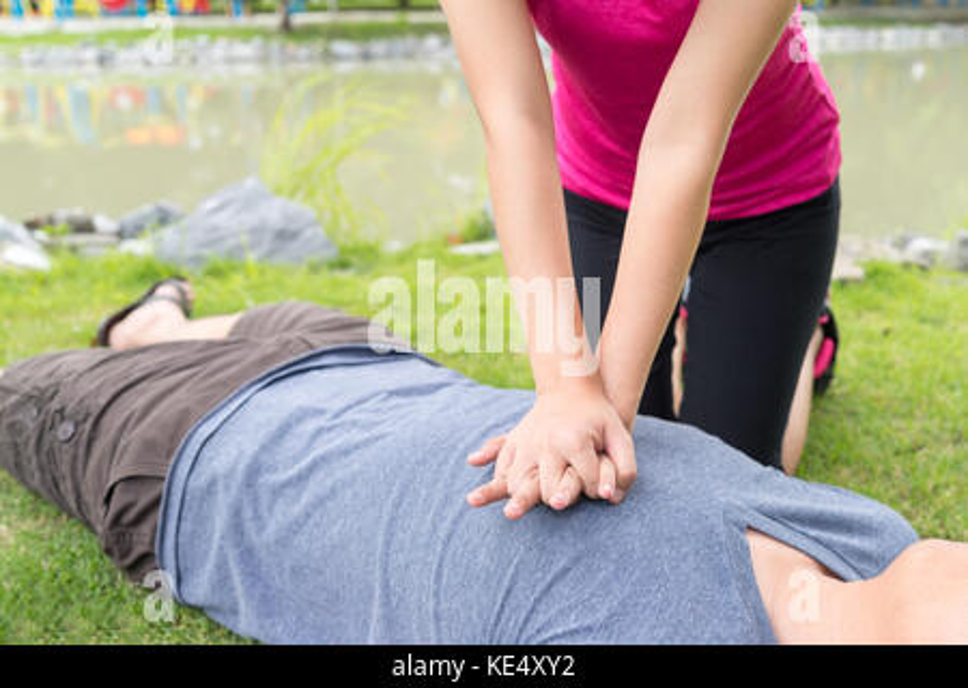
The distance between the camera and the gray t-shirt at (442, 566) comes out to 1.19 meters.
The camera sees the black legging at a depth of 1.50 meters.
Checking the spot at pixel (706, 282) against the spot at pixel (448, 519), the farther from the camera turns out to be the spot at pixel (706, 282).
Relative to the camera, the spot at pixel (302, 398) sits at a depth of 1.38 meters.
